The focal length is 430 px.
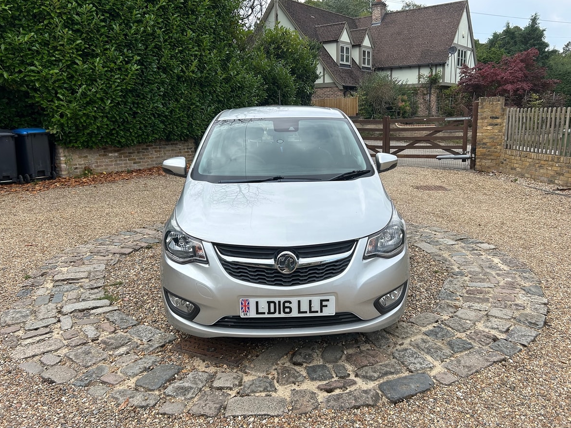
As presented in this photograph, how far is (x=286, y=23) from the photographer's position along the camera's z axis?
29337mm

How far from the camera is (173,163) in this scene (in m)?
4.18

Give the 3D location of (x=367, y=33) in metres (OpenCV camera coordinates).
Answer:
(6.01, -13.19, 31.51)

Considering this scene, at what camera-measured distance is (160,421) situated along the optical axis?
243 centimetres

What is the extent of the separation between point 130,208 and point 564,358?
6802mm

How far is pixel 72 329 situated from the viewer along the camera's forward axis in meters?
3.46

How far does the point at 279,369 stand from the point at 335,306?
598 mm

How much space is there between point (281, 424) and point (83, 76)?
360 inches

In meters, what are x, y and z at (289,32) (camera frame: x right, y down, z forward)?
(0.16, -6.65, 15.85)

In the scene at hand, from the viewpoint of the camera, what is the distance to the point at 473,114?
1143 cm

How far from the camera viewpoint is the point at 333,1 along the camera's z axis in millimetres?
61454

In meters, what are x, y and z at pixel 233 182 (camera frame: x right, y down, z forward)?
(-0.42, -0.25, 3.51)

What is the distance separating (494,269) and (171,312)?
11.2 ft

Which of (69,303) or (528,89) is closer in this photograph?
(69,303)

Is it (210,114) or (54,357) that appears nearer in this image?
(54,357)

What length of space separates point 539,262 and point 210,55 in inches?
378

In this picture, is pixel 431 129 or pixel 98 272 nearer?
pixel 98 272

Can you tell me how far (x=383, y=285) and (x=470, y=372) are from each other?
2.62 ft

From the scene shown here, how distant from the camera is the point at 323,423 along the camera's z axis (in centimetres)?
238

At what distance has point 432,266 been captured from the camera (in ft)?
15.5

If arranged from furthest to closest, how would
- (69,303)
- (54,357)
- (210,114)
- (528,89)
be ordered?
(528,89) → (210,114) → (69,303) → (54,357)

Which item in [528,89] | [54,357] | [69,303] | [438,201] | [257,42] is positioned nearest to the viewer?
[54,357]

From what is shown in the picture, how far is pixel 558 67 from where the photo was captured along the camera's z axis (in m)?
30.9
